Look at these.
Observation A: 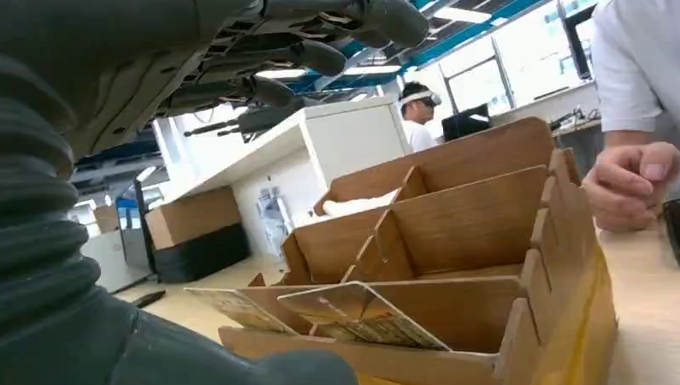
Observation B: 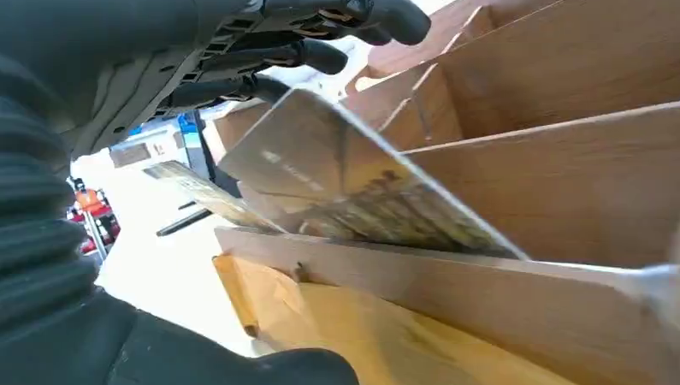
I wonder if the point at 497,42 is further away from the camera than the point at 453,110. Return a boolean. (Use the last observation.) false
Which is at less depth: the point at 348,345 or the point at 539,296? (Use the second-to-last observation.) The point at 539,296 is nearer.
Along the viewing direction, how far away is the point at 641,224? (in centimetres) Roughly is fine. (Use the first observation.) Close to 37 cm.
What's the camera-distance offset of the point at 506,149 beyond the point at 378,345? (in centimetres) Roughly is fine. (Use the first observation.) 10 cm more distance.
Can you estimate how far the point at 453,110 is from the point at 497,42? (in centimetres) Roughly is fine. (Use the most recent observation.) Around 4 cm.
